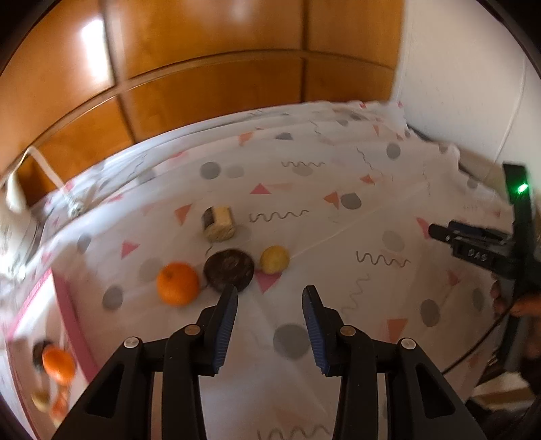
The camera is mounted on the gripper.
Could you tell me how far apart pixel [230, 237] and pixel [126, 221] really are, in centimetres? 15.2cm.
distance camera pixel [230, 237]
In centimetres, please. 21.5cm.
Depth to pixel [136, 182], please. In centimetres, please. 24.6cm.
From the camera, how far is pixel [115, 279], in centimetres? 17.9cm.
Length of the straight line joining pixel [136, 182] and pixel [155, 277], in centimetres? 15.3cm.
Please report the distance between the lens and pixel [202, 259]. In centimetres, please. 20.1cm.
